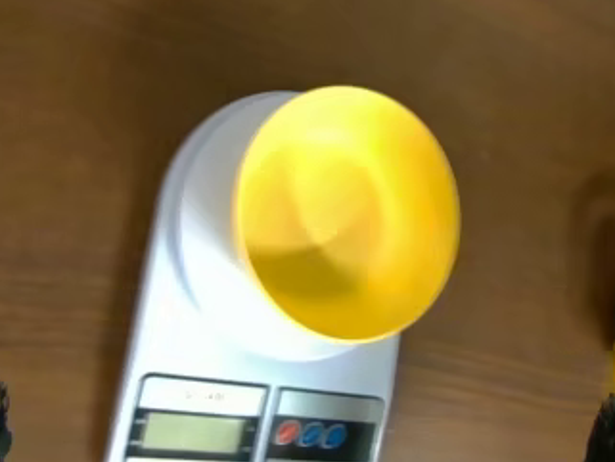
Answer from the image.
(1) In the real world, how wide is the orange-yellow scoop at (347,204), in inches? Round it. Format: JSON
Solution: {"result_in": 4}
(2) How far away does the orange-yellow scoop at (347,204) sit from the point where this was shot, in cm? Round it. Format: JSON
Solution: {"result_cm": 34}
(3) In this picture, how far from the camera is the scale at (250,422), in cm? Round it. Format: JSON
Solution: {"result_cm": 33}
